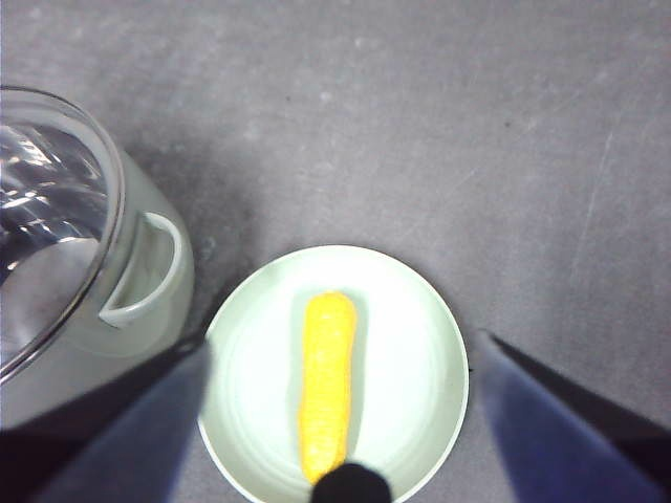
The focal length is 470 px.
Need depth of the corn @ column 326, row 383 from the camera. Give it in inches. About 13.0 in.
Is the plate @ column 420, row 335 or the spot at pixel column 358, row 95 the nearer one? The plate @ column 420, row 335.
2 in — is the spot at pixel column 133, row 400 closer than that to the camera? No.
